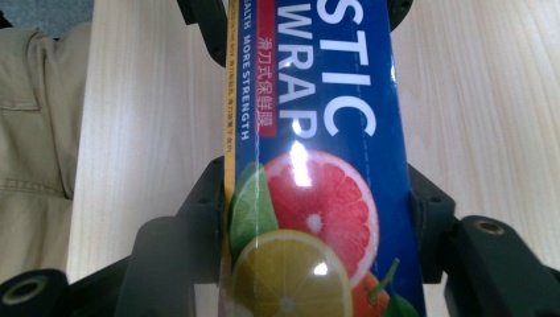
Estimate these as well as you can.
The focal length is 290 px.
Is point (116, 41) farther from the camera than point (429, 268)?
Yes
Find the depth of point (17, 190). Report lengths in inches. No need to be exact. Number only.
10
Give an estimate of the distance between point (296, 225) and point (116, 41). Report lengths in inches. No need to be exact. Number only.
10
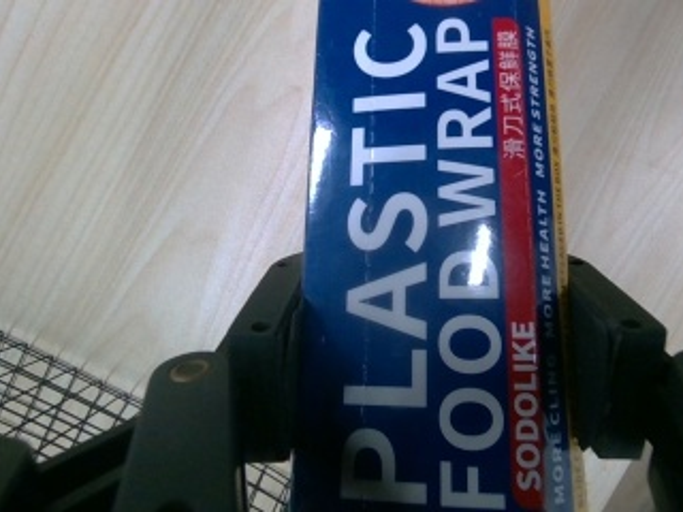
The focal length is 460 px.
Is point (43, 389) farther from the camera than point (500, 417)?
Yes
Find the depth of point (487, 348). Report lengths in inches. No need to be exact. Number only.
3
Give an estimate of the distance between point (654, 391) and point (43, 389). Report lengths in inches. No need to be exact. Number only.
10
